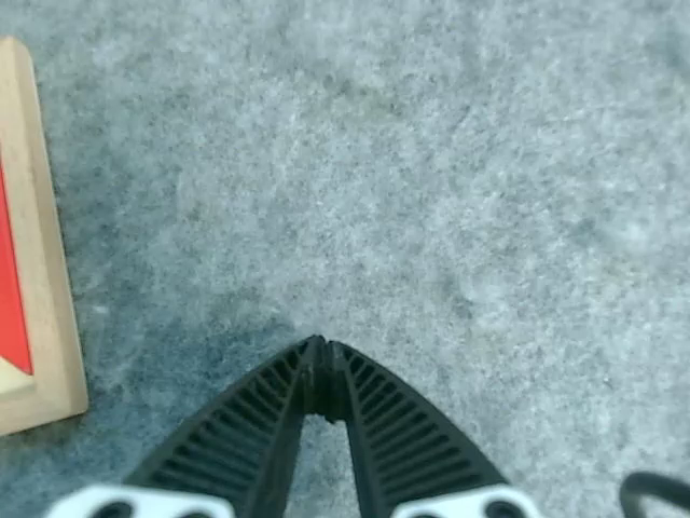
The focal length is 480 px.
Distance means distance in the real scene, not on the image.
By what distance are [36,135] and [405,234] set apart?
118 mm

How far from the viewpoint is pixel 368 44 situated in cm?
15.0

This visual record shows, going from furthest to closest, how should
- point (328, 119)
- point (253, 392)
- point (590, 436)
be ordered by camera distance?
point (328, 119), point (590, 436), point (253, 392)

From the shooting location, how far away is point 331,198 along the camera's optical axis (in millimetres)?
143

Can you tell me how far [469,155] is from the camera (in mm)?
140

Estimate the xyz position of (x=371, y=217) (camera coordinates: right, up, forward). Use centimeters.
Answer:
(0.4, 1.2, 14.1)

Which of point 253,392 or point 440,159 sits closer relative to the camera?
point 253,392

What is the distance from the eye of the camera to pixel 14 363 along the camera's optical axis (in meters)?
0.14

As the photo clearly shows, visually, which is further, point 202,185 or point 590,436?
point 202,185

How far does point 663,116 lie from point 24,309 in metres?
0.19

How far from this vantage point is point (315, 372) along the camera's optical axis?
114mm

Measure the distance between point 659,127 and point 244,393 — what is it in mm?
131

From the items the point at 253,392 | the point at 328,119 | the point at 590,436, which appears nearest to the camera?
the point at 253,392

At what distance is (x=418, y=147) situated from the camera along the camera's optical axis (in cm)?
14.3

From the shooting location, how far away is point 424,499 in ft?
0.26

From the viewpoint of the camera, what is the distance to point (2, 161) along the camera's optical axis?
14.7 centimetres

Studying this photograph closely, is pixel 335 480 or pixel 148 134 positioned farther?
pixel 148 134

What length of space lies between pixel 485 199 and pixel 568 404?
0.194 feet

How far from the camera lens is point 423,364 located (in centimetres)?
13.4

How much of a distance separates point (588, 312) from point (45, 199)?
0.528ft

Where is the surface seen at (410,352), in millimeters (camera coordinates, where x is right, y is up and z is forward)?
(14, -26, 134)

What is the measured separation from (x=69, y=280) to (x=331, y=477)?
9.8cm

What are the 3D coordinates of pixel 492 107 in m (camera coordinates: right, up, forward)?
(0.039, 0.044, 0.142)
